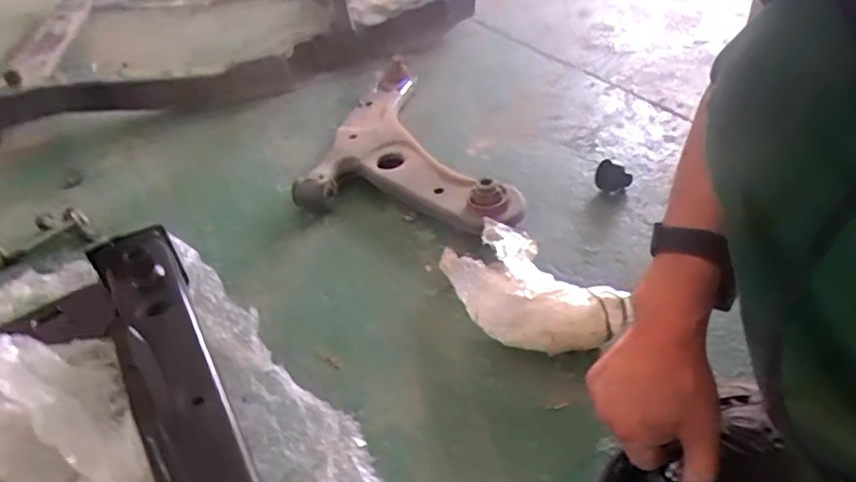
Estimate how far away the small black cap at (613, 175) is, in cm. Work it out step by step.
Opposite edges: (594, 177), (633, 177)
Actual size ≈ 5.7 cm
Size in the image = 633 − 594 = 39 px
Focal length ≈ 590 px
Distance from the camera = focal length × actual size ÷ size in the image = 590 × 5.7 ÷ 39 = 86.2 cm
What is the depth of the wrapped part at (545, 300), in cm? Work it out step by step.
Opposite edges: (445, 248), (610, 342)
Actual size ≈ 21.6 cm
Size in the image = √((610 − 445)² + (342 − 248)²) = 190 px
Distance from the camera = focal length × actual size ÷ size in the image = 590 × 21.6 ÷ 190 = 67.1 cm
